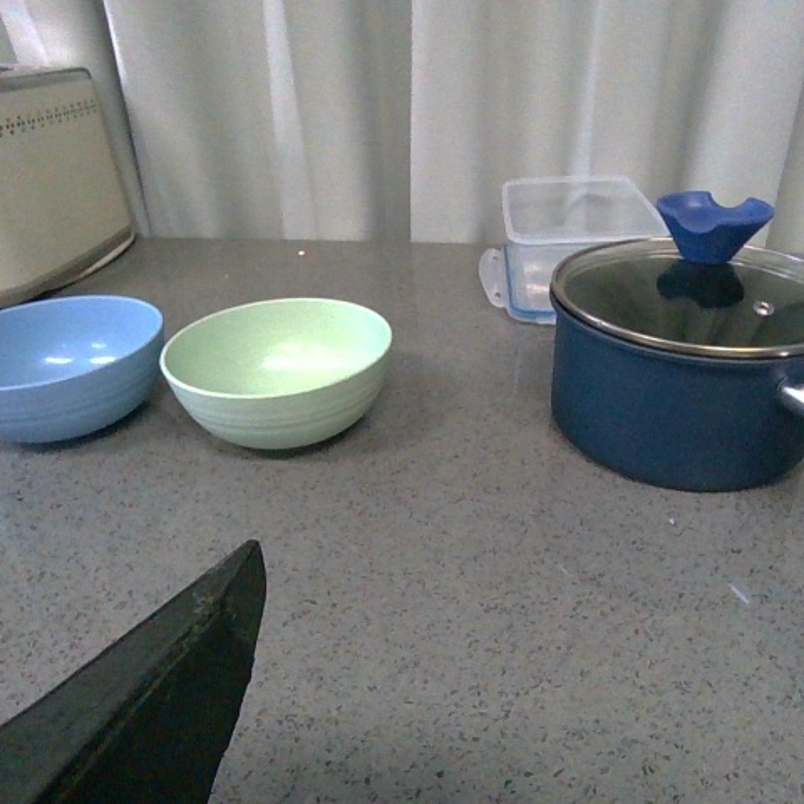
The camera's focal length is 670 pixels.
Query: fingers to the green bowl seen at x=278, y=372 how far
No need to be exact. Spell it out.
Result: Three hundred seventy-one millimetres
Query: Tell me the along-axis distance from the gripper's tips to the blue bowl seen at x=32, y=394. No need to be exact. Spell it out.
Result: Two hundred thirty-two millimetres
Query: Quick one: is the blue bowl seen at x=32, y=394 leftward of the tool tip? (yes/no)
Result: Yes
